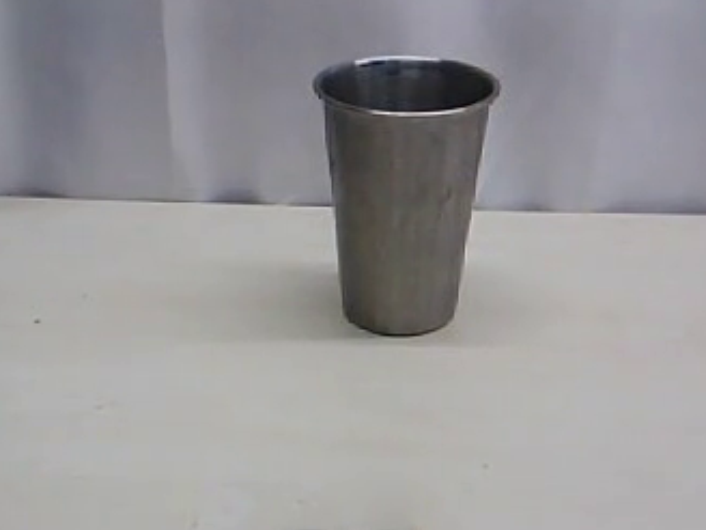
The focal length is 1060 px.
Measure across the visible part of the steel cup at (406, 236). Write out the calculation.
Physical size ~ 14.7 cm
Endpoints: (406, 57), (406, 335)
Size in pixels = 335 - 57 = 278 px
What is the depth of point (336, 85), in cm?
54.6
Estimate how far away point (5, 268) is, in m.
0.610
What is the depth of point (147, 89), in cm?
65.0
